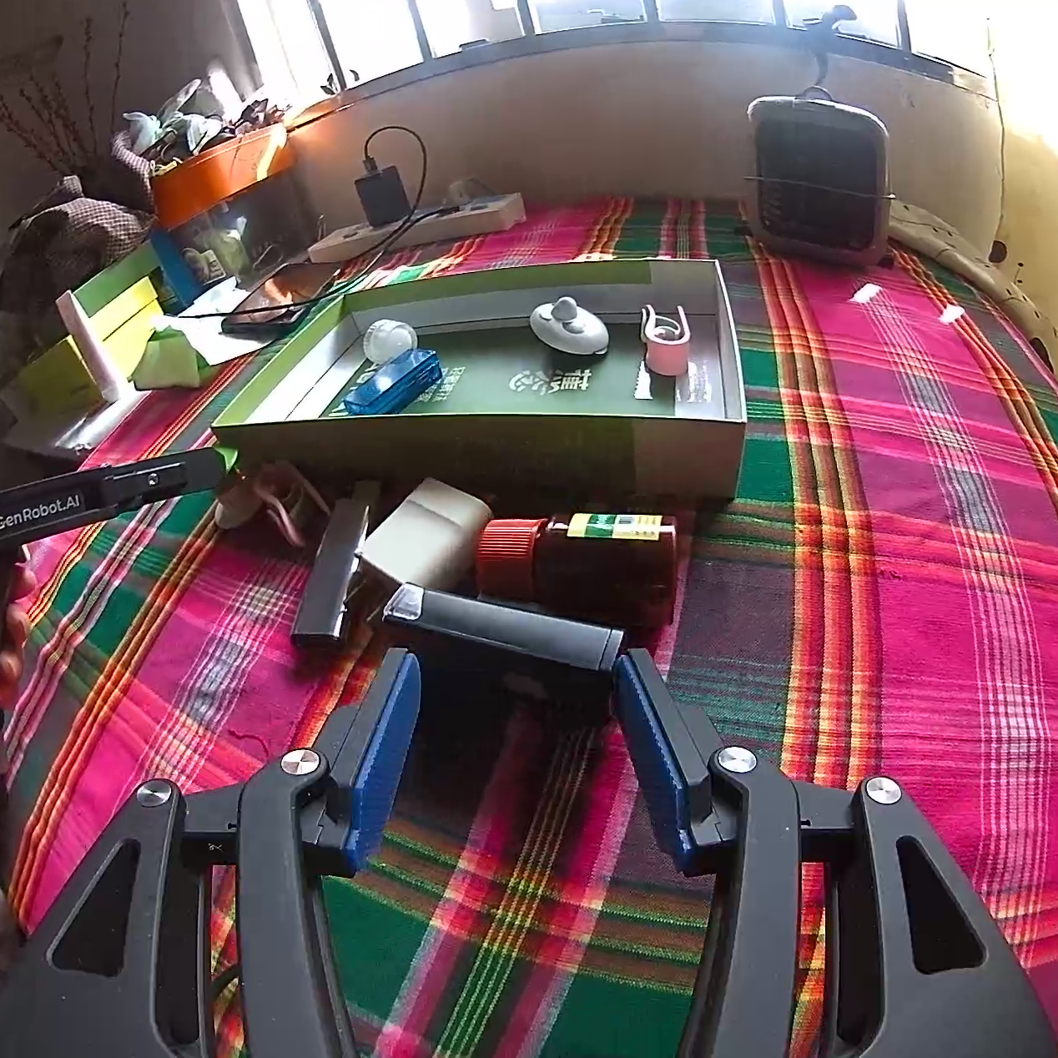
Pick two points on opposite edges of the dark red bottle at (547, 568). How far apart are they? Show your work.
Actual span ≈ 5.7 cm
Edge pixels: (476, 566), (675, 572)
Span in the image = √((675 − 476)² + (572 − 566)²) = 199 px
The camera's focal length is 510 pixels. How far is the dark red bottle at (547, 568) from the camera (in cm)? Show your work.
Depth = focal length × actual span / span in the image = 510 × 5.7 / 199 = 14.6 cm
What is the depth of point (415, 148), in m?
0.517
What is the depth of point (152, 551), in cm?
23.2
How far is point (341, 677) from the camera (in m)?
0.160
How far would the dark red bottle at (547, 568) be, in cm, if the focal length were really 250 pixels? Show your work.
Depth = focal length × actual span / span in the image = 250 × 5.7 / 199 = 7.2 cm
